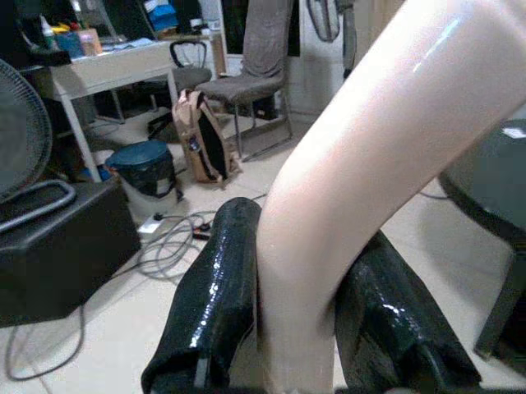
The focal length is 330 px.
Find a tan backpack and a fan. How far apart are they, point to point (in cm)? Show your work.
Tan backpack: at (209, 170), depth ~ 155.9 cm
Fan: at (26, 137), depth ~ 94.9 cm
Offset across the image ~ 42.8 cm
Depth offset = 155.9 - 94.9 = 61.0 cm
Total distance = sqrt(offset across the image**2 + depth offset**2) = sqrt(42.8**2 + 61.0**2) = 74.5 cm
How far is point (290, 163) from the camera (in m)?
0.067
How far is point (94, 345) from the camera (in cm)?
93.3
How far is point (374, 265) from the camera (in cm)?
6.3
